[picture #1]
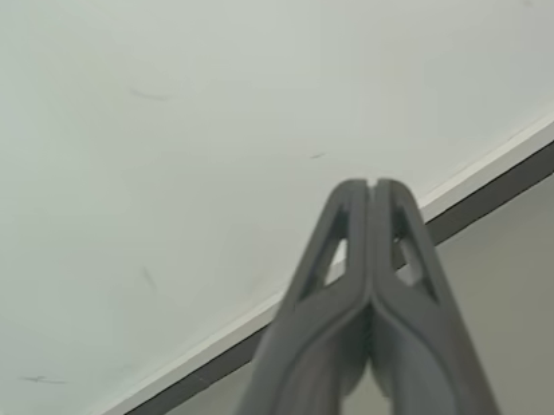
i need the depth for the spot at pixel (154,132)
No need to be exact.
Around 70cm
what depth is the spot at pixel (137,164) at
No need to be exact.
Around 73cm
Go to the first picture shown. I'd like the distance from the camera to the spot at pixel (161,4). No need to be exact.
Around 61cm
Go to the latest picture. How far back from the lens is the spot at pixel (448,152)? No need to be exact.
Around 70cm
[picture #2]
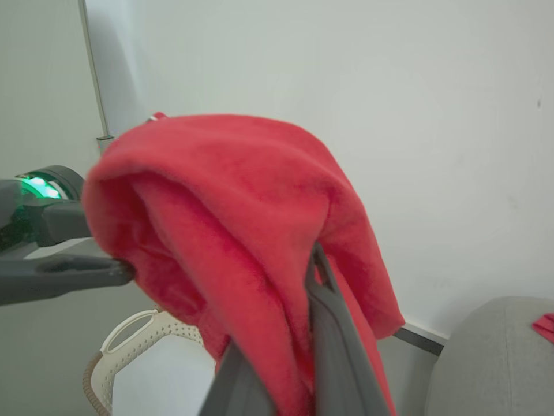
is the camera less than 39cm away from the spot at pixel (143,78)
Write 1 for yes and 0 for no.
0
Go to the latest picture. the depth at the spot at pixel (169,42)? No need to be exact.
Around 80cm
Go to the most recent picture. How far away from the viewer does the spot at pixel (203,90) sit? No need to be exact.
Around 79cm
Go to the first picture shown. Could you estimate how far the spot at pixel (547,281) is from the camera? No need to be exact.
Around 64cm
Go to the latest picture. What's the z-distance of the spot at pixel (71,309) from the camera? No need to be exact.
Around 78cm
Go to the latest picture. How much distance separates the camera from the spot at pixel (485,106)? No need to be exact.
Around 45cm
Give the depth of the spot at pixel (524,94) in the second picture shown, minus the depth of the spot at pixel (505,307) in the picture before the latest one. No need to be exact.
-26cm
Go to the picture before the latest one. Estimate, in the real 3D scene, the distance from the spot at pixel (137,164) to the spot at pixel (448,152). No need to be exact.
Around 34cm
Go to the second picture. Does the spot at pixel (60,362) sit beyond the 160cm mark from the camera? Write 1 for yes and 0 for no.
0
